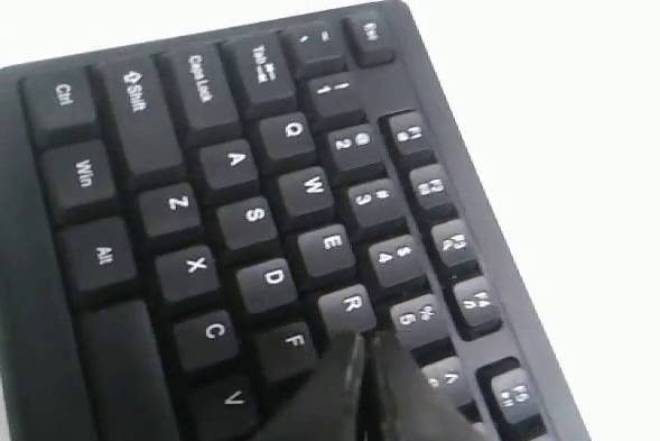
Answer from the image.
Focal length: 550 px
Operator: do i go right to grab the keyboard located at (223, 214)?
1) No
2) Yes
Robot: 1) No
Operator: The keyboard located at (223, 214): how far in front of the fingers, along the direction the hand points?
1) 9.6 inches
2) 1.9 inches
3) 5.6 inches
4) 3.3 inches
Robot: 2) 1.9 inches
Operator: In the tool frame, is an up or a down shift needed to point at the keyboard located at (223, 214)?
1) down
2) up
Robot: 2) up
